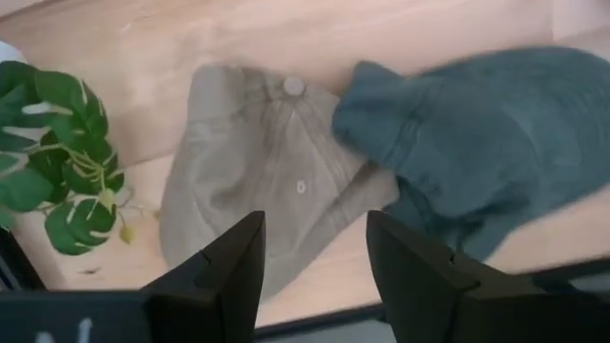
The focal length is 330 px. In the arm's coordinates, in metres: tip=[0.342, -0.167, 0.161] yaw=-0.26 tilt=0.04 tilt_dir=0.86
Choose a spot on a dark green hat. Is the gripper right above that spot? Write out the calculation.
Dark green hat: at (468, 128)
Going straight down, the gripper lands at: (299, 135)
Offset right in the picture ≈ 0.111 m
Offset up in the picture ≈ 0.011 m
Picture right, in the arm's axes = (cos(yaw), sin(yaw)) = (cos(-0.26), sin(-0.26)) = (0.966, -0.257)
Picture up, in the arm's axes = (-sin(yaw), cos(yaw)) = (0.257, 0.966)
Move = offset right * picture right + offset up * picture up = 0.111 * (0.966, -0.257) + 0.011 * (0.257, 0.966) = (0.110, -0.018) m
Target = tip + move = (0.342, -0.167) + (0.110, -0.018) = (0.452, -0.185) m
Length of the move = sqrt(0.110^2 + (-0.018)^2) = 0.111 m
Lined up (within 0.02 m)? 0.111 >= 0.02, so no
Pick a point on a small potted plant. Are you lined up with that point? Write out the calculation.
Small potted plant: at (31, 137)
Going straight down, the gripper lands at: (299, 135)
Offset right in the picture ≈ -0.168 m
Offset up in the picture ≈ 0.010 m
Picture right, in the arm's axes = (cos(yaw), sin(yaw)) = (cos(-0.26), sin(-0.26)) = (0.966, -0.257)
Picture up, in the arm's axes = (-sin(yaw), cos(yaw)) = (0.257, 0.966)
Move = offset right * picture right + offset up * picture up = -0.168 * (0.966, -0.257) + 0.010 * (0.257, 0.966) = (-0.160, 0.053) m
Target = tip + move = (0.342, -0.167) + (-0.160, 0.053) = (0.182, -0.114) m
Length of the move = sqrt((-0.160)^2 + 0.053^2) = 0.169 m
Lined up (within 0.02 m)? 0.169 >= 0.02, so no
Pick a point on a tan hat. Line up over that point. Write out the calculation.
Tan hat: at (266, 157)
Going straight down, the gripper lands at: (299, 135)
Offset right in the picture ≈ -0.024 m
Offset up in the picture ≈ -0.015 m
Picture right, in the arm's axes = (cos(yaw), sin(yaw)) = (cos(-0.26), sin(-0.26)) = (0.966, -0.257)
Picture up, in the arm's axes = (-sin(yaw), cos(yaw)) = (0.257, 0.966)
Move = offset right * picture right + offset up * picture up = -0.024 * (0.966, -0.257) + (-0.015) * (0.257, 0.966) = (-0.027, -0.008) m
Target = tip + move = (0.342, -0.167) + (-0.027, -0.008) = (0.315, -0.175) m
Length of the move = sqrt((-0.027)^2 + (-0.008)^2) = 0.028 m
Lined up already (within 0.02 m)? 0.028 >= 0.02, so no
